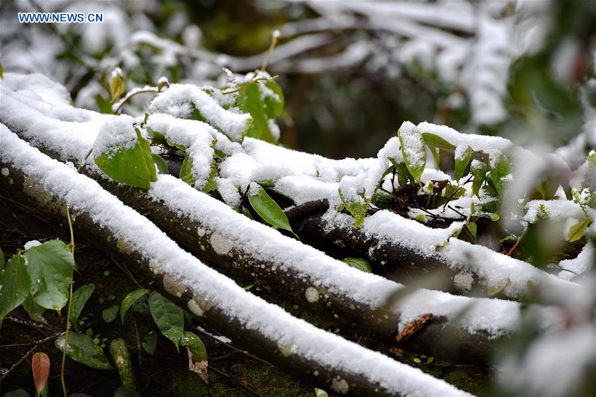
The distance between the lens and the small twig @ column 232, row 346 is 723 mm.
The length of the green leaf @ column 50, row 273 is about 61 mm.
In reality, the green leaf @ column 50, row 273 is 40 mm wide.
The distance between the lens and the wood knot is 596 mm.
